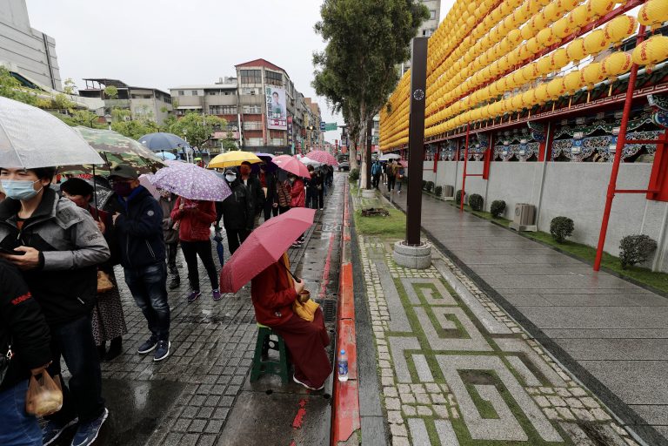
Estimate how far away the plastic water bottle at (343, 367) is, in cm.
329.5
